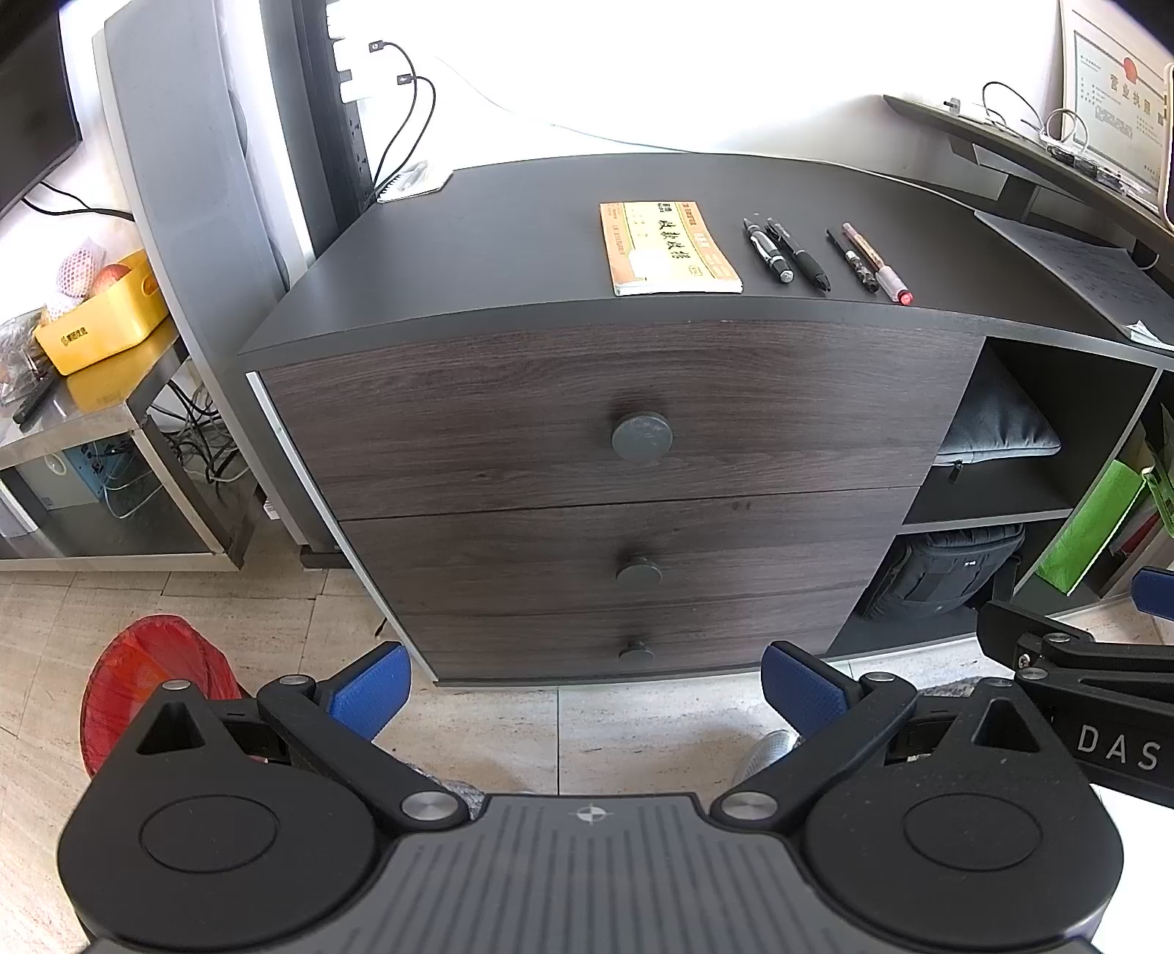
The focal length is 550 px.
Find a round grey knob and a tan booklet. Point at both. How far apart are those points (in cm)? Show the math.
Round grey knob: at (642, 439), depth: about 43.4 cm
Tan booklet: at (662, 246), depth: about 40.7 cm
Offset in the image plane: about 15.9 cm
Depth offset = 43.4 - 40.7 = 2.7 cm
Distance = sqrt(offset in the image plane^2 + depth offset^2) = sqrt(15.9^2 + 2.7^2) = 16.1 cm
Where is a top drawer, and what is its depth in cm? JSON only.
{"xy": [519, 419], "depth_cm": 44.6}
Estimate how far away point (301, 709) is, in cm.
8.3
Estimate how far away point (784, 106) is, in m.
0.591
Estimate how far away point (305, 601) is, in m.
1.017
